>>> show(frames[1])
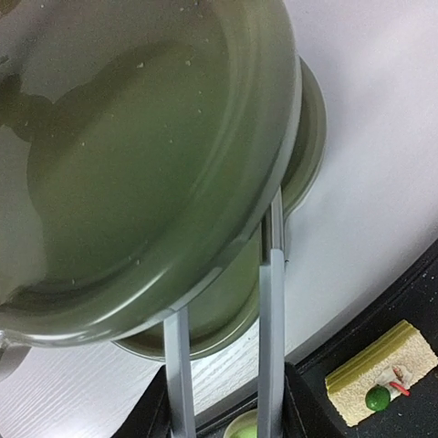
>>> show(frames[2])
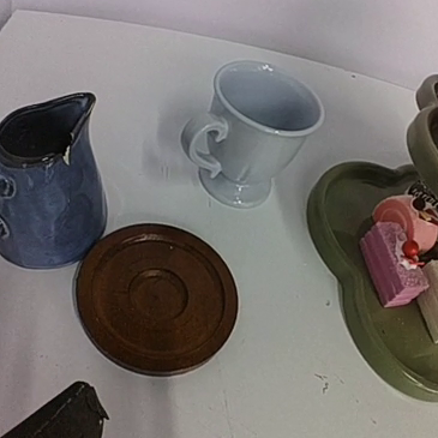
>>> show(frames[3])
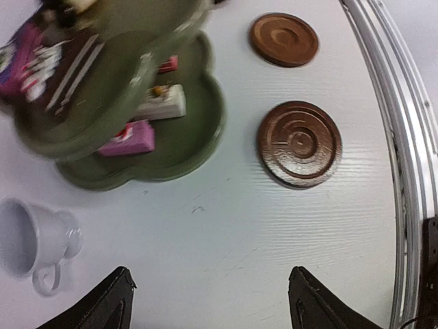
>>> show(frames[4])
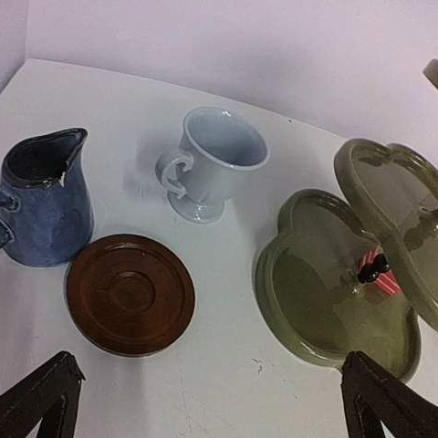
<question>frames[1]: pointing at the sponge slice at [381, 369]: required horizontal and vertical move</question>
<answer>0.084 metres right, 0.051 metres down</answer>
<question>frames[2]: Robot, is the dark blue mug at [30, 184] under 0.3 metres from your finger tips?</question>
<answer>Yes</answer>
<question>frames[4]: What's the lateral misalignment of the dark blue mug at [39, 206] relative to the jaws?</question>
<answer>0.124 metres left</answer>
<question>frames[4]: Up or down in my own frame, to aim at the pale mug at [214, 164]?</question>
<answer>Up</answer>
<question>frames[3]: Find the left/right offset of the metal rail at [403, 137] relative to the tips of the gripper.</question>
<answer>0.281 metres right</answer>
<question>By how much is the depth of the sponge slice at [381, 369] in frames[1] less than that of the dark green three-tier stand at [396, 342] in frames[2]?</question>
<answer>0.160 metres</answer>
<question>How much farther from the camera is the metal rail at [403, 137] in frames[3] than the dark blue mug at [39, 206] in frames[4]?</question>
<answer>0.062 metres</answer>
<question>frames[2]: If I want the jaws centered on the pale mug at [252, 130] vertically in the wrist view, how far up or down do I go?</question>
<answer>0.014 metres up</answer>
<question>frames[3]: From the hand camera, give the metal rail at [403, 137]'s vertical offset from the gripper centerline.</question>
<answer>0.007 metres up</answer>
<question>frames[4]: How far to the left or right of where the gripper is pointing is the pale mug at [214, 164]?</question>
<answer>0.001 metres right</answer>
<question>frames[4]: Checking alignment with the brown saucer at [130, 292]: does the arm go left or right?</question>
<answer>Left</answer>
